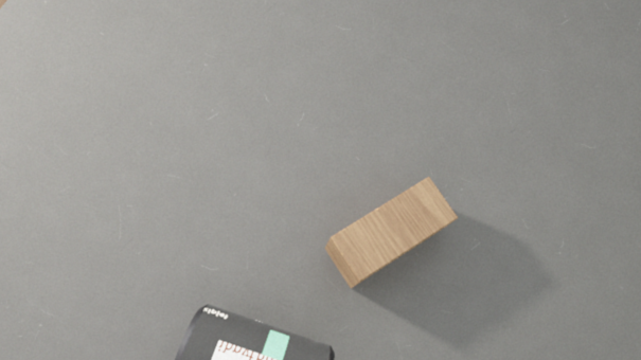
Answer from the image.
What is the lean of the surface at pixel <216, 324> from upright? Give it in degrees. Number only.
49
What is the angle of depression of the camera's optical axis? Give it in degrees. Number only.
71
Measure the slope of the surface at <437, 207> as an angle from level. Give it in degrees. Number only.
0
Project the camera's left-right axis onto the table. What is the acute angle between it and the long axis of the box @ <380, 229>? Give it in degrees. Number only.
33
